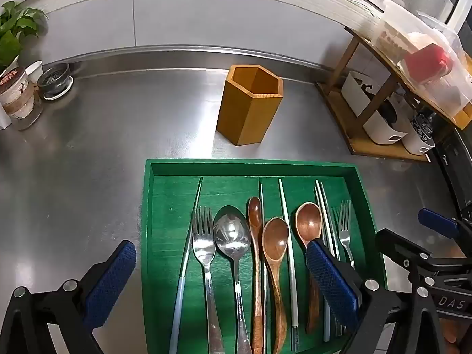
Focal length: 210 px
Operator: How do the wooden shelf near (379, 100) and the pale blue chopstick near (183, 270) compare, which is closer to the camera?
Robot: The pale blue chopstick is closest.
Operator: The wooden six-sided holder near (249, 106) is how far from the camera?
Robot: It's roughly 25.0 cm from the lens.
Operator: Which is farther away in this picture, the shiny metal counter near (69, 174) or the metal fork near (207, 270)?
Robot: The shiny metal counter is further away.
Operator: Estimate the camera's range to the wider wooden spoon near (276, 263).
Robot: Estimated at 22.7 cm.
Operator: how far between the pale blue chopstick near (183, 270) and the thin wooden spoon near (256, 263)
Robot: Straight line: 8.3 cm.
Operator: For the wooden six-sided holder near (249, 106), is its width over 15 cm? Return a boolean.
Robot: false
